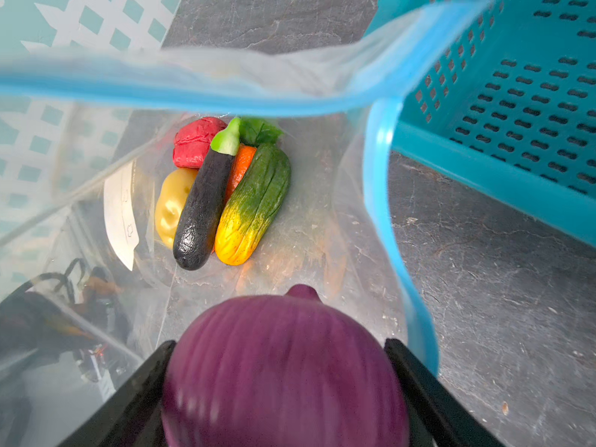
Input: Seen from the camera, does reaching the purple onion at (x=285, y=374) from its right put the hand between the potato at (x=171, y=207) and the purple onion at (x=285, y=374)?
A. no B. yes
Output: A
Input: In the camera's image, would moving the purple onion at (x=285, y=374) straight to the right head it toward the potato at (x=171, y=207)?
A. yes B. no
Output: B
